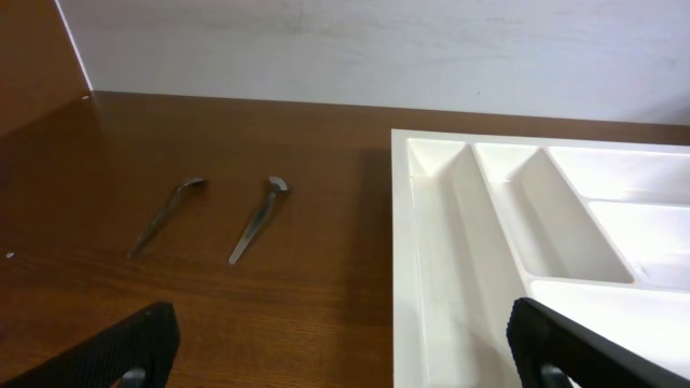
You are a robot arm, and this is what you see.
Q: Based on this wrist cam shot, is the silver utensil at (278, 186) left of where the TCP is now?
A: Yes
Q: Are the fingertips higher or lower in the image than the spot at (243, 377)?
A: Higher
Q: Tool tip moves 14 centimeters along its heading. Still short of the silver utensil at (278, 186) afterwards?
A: Yes
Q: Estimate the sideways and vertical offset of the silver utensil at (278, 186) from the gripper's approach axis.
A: 8.0 centimeters to the left / 10.1 centimeters down
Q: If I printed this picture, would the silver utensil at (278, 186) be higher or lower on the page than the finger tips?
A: Higher
